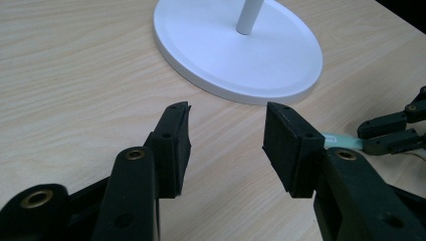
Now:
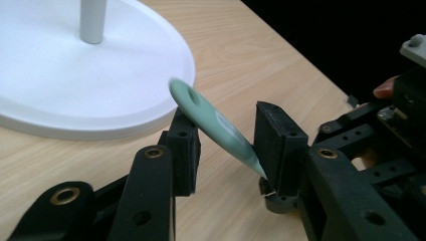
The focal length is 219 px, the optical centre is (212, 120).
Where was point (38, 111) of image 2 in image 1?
[229, 83]
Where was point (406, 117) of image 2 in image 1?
out of view
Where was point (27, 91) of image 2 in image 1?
[219, 70]
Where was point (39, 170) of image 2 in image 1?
[235, 122]
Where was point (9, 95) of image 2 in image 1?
[212, 73]
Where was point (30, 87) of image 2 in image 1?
[220, 67]
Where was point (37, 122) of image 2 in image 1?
[231, 90]
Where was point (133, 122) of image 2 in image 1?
[286, 92]
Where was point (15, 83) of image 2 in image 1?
[212, 65]
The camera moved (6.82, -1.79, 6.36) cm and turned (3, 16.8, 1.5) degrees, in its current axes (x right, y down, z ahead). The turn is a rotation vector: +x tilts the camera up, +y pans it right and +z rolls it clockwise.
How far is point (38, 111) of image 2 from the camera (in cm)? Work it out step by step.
Match in image 1: (229, 83)
Lens distortion: small
Corrected for the turn = (229, 83) rotated by (-3, -16.8, -1.5) degrees = (163, 95)
Disparity in x = 163 − 38 = 125 px
Pixels from centre = 163 − 212 = -49 px
Depth = (focal length × move right − pixels from centre × move ahead) ÷ disparity = (219 × 6.82 − (-49) × 6.36) ÷ 125 = (1493.58 − (-311.64)) ÷ 125 = 1805.22 ÷ 125 = 14.4 cm
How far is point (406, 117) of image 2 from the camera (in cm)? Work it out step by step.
Match in image 1: out of view, so can't triangulate
Depth ≈ 14.5 cm
